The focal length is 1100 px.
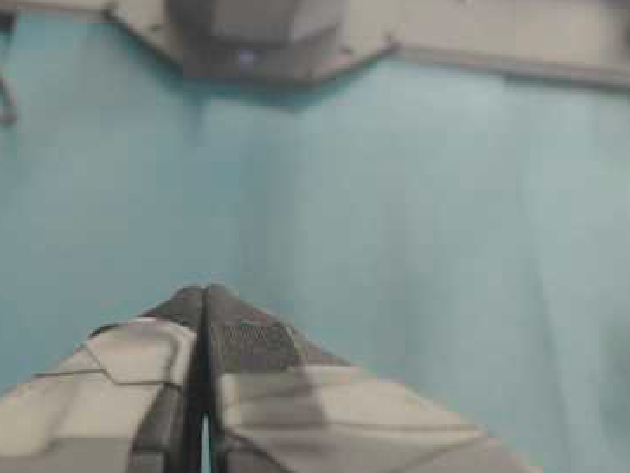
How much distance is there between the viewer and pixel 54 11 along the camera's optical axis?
2.432ft

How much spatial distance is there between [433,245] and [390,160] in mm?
75

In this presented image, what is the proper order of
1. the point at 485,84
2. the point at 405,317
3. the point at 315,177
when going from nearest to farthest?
the point at 405,317, the point at 315,177, the point at 485,84

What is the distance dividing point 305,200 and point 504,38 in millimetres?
244

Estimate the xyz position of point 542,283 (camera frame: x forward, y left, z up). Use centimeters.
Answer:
(61.8, -12.4, -2.6)

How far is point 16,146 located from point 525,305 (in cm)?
30.2

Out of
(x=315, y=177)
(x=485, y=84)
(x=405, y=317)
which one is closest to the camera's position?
(x=405, y=317)

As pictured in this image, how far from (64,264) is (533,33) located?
405 millimetres

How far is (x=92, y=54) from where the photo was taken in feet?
2.34

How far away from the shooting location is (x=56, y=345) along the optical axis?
53.2 cm

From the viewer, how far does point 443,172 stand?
2.219 feet

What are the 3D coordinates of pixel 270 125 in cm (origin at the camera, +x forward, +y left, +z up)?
(68.3, 2.7, 6.8)

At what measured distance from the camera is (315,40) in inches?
28.84

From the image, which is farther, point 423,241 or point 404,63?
point 404,63

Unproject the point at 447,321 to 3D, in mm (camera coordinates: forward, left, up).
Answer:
(586, -69, -45)

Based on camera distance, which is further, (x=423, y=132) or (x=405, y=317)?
(x=423, y=132)

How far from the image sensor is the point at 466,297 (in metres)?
0.60

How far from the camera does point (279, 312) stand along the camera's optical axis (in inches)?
22.50

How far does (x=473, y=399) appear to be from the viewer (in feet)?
1.81

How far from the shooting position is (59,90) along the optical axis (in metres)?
0.68

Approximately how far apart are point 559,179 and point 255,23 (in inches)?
8.37

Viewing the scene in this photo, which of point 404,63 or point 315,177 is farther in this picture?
point 404,63
